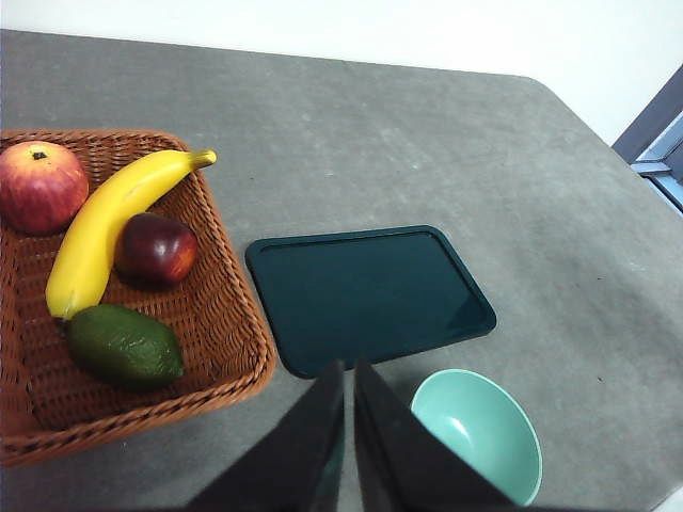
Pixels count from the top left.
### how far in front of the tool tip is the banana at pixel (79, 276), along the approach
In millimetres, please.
Approx. 245 millimetres.

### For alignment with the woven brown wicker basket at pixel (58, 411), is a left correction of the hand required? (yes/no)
Yes

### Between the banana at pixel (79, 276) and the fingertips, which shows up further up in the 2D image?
The banana at pixel (79, 276) is further up in the 2D image.

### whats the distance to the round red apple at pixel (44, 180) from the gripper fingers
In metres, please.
Around 0.371 metres, I'd say.

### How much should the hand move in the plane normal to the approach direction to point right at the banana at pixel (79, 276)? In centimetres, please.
The in-plane displacement from the gripper axis to the banana at pixel (79, 276) amounts to 21.1 centimetres left and 7.7 centimetres down.

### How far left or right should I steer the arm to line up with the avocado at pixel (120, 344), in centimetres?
For the avocado at pixel (120, 344): 16.3 centimetres left.

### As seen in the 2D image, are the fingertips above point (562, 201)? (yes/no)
No.

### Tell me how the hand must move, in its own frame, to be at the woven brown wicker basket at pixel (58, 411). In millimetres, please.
Shift 209 millimetres left, 154 millimetres down and 182 millimetres forward.

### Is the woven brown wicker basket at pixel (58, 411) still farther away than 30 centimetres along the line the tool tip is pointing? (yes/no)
No

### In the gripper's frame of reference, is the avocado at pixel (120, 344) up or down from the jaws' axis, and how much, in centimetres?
The up/down move of the end effector in its own frame that lines it up with the avocado at pixel (120, 344) is 10.7 centimetres down.

